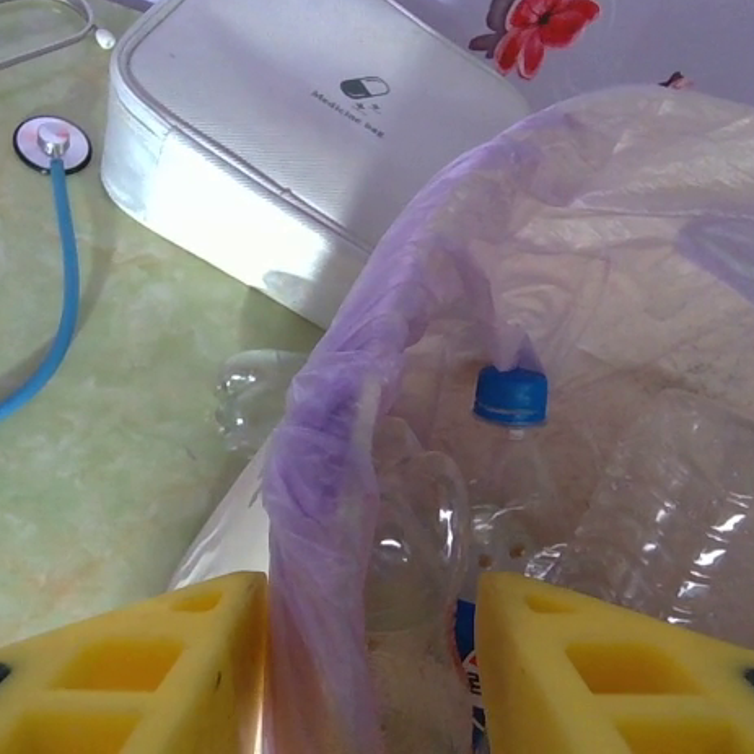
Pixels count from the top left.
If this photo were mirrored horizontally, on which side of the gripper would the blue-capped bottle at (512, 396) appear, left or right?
left
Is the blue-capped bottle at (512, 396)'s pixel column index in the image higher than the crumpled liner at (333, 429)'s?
yes
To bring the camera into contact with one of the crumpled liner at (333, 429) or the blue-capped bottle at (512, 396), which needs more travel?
the blue-capped bottle
